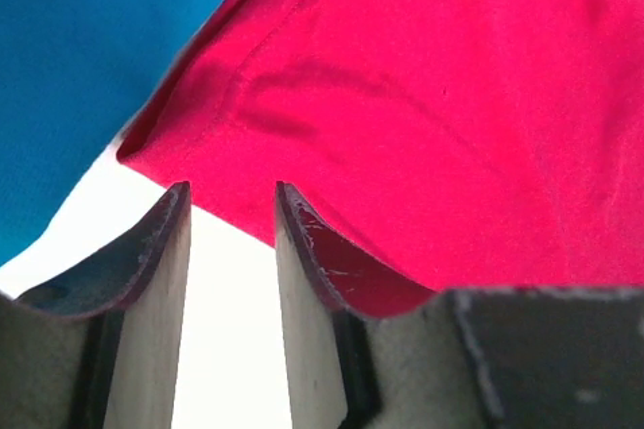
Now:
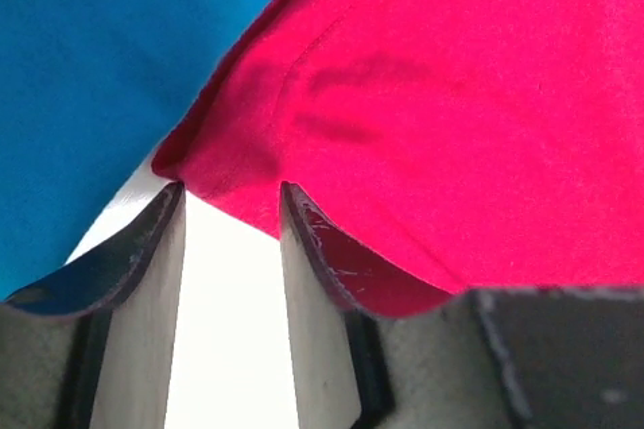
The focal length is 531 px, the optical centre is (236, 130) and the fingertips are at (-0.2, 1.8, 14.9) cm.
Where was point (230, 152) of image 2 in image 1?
[183, 142]
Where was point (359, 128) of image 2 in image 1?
[294, 124]
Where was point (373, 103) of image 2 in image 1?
[305, 102]
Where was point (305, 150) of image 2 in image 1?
[248, 142]
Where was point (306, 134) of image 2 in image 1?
[249, 128]
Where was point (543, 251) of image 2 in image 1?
[457, 235]
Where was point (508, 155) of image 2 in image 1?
[422, 150]
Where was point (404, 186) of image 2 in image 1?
[335, 176]
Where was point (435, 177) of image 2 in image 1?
[362, 168]
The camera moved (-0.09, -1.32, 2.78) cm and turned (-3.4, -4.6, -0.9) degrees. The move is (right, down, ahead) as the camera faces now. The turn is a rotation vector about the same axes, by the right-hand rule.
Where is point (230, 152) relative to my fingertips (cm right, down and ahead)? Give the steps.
Match in image 1: (183, 142)
Lens distortion: small
With the camera's turn undone = (183, 142) rotated by (3.4, 4.6, 0.9) degrees = (226, 110)
Shift in y = 110 − 152 = -42 px
Pixels from centre = 110 − 130 = -20 px
Depth = (focal length × move down − pixels from centre × move ahead) ÷ shift = (531 × (-1.32) − (-20) × 2.78) ÷ (-42) = (-700.92 − (-55.6)) ÷ (-42) = -645.32 ÷ (-42) = 15.4 cm
Right of the camera = (x − centre x) × depth ÷ focal length = (230 − 236) × 15.4 ÷ 531 = -0.2 cm
Down from the camera = (y − centre y) × depth ÷ focal length = (152 − 130) × 15.4 ÷ 531 = 0.6 cm
From the fingertips = (right, down, depth) − fingertips = (-0.2, 0.6, 15.4) − (-0.2, 1.8, 14.9) = (0.0, -1.2, 0.5) cm
Between the fingers? maybe
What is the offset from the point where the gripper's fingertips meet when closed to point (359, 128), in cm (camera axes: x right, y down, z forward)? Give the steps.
Match in image 1: (294, 124)
Lens distortion: small
With the camera's turn undone = (294, 124) rotated by (3.4, 4.6, 0.9) degrees = (338, 93)
Shift in y = 93 − 128 = -35 px
Pixels from centre = 93 − 130 = -37 px
Depth = (focal length × move down − pixels from centre × move ahead) ÷ shift = (531 × (-1.32) − (-37) × 2.78) ÷ (-35) = (-700.92 − (-102.86)) ÷ (-35) = -598.06 ÷ (-35) = 17.1 cm
Right of the camera = (x − centre x) × depth ÷ focal length = (359 − 236) × 17.1 ÷ 531 = 4.0 cm
Down from the camera = (y − centre y) × depth ÷ focal length = (128 − 130) × 17.1 ÷ 531 = -0.1 cm
From the fingertips = (right, down, depth) − fingertips = (4.0, -0.1, 17.1) − (-0.2, 1.8, 14.9) = (4.2, -1.9, 2.2) cm
Between the fingers? no
